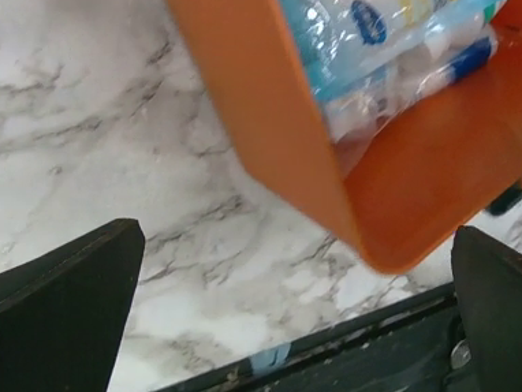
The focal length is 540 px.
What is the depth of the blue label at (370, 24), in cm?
26.4
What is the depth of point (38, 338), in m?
0.095
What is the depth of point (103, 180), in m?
0.273
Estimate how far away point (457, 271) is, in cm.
14.1
